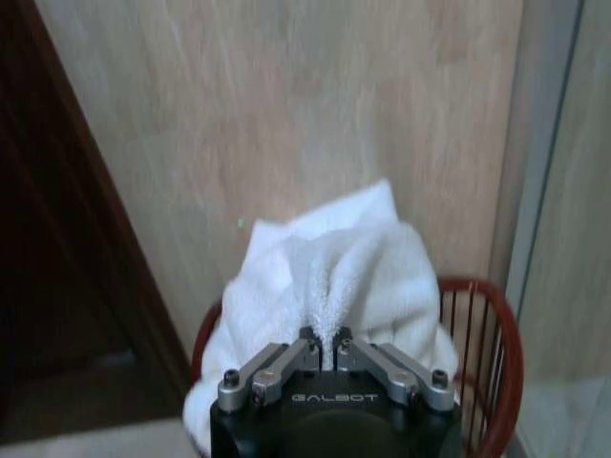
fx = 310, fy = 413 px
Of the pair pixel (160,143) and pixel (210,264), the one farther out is pixel (210,264).
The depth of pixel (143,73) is 13.5 inches.
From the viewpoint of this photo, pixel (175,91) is 13.7 inches away.
